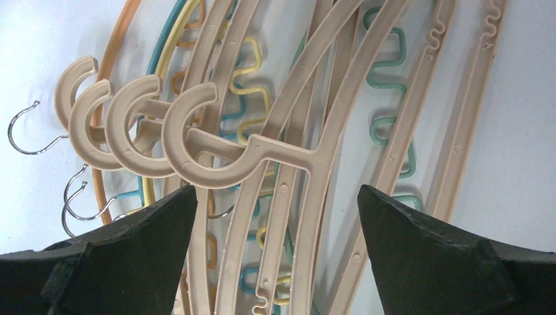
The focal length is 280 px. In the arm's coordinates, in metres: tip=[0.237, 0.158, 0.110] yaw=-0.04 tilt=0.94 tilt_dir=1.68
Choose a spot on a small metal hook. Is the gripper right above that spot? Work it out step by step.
Small metal hook: pixel (31, 107)
Going straight down, the gripper lands at: (300, 180)
Error right in the picture ≈ -0.299 m
Error up in the picture ≈ 0.075 m
Picture right, in the arm's axes = (cos(yaw), sin(yaw)) = (cos(-0.04), sin(-0.04)) = (0.999, -0.040)
Picture up, in the arm's axes = (-sin(yaw), cos(yaw)) = (0.040, 0.999)
Move = error right × picture right + error up × picture up = -0.299 × (0.999, -0.040) + 0.075 × (0.040, 0.999) = (-0.296, 0.087) m
Target = tip + move = (0.237, 0.158) + (-0.296, 0.087) = (-0.059, 0.245) m
Distance to move = √((-0.296)² + 0.087²) = 0.309 m
Lined up (within 0.02 m)? 0.309 ≥ 0.02, so no
